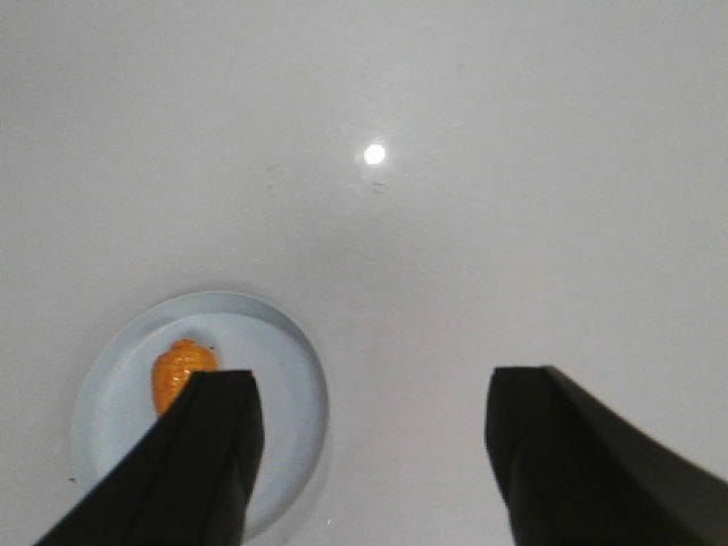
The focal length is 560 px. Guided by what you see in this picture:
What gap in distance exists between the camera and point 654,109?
1.595 ft

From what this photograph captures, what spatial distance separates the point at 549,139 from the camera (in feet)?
1.573

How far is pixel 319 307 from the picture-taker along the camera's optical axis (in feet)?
1.433

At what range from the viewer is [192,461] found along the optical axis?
8.3 centimetres

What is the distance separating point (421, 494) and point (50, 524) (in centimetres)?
26.0

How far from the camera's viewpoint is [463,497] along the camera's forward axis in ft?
1.301

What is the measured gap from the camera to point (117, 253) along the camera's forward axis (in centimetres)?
45.1

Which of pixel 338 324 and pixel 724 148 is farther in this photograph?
pixel 724 148

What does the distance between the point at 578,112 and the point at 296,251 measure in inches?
10.66

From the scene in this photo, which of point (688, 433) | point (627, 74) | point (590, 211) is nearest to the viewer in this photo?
point (688, 433)

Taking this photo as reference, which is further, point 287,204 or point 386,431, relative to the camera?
point 287,204

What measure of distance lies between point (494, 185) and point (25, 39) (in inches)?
17.25

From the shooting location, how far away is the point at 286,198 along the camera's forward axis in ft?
1.524

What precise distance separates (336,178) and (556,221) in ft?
0.605

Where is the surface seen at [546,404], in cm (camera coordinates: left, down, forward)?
(-3.2, 2.5, 9.6)

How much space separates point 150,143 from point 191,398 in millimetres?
427

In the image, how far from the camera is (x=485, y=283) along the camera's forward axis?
0.442 metres

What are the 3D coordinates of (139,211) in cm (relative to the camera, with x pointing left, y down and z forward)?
(18.1, -4.0, 46.1)

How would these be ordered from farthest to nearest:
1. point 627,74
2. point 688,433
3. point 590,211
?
point 627,74 → point 590,211 → point 688,433

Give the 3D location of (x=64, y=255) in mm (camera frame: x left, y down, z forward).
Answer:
(236, -4, 451)

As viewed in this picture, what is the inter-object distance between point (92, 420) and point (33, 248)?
148 mm

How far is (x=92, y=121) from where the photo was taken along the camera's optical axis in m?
0.486

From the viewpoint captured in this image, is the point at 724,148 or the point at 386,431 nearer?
the point at 386,431
